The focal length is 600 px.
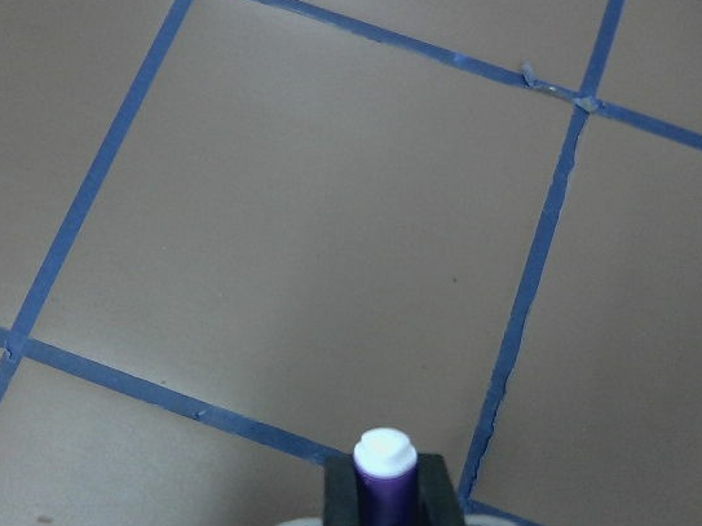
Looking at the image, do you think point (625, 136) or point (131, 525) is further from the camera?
point (625, 136)

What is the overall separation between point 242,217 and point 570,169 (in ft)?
0.617

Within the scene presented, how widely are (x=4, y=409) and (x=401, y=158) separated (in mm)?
248

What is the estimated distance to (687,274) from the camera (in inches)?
13.17

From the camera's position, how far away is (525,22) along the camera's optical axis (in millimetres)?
370

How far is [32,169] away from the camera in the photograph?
0.331 m

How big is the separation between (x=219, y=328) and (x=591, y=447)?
0.662ft

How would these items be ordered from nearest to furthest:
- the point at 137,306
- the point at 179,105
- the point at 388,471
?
the point at 388,471, the point at 137,306, the point at 179,105

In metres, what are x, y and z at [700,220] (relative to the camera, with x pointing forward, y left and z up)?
(0.343, -0.197, 0.024)

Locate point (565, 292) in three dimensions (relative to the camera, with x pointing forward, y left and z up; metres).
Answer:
(0.328, -0.116, -0.016)

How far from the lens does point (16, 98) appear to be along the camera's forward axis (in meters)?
0.341

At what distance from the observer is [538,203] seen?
341 millimetres

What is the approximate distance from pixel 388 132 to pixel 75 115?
17.9cm

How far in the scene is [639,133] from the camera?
0.355m

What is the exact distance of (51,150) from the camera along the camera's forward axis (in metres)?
0.334

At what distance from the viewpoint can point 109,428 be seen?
11.74 inches

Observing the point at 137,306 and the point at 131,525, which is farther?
the point at 137,306

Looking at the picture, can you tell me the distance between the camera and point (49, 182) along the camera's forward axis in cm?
32.9

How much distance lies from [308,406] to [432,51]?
219 millimetres

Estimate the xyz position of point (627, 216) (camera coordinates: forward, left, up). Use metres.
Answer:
(0.341, -0.155, 0.026)

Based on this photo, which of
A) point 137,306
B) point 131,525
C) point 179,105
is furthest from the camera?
point 179,105

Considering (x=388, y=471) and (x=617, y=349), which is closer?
(x=388, y=471)

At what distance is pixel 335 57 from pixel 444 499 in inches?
11.35
